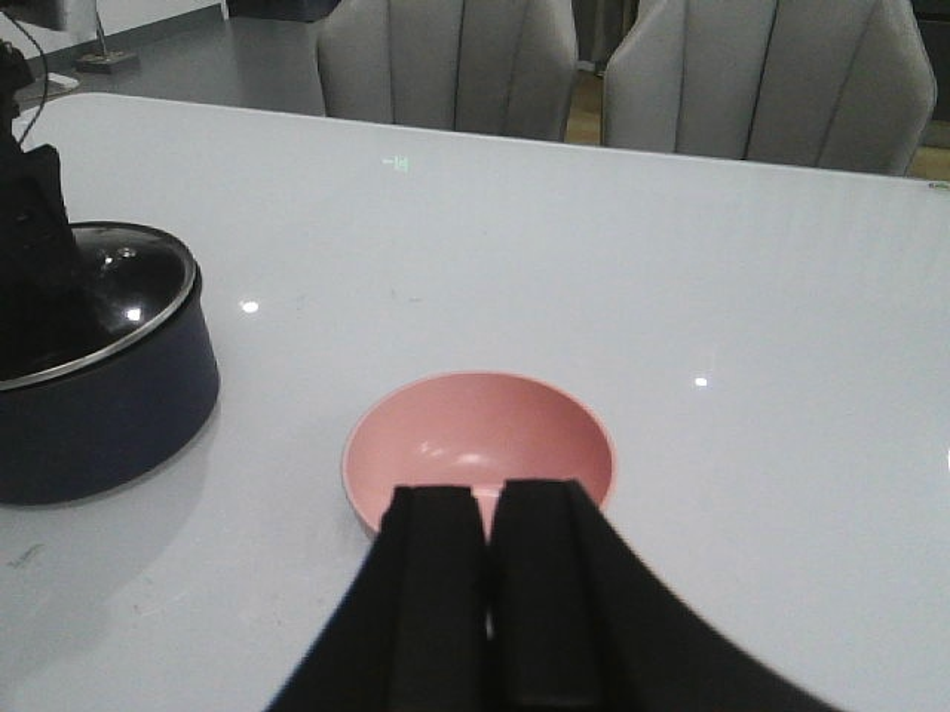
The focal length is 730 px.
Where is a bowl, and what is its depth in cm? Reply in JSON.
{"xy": [477, 430], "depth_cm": 40.5}
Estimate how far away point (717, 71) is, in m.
1.185
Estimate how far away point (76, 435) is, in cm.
37.8
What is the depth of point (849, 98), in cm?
110.6
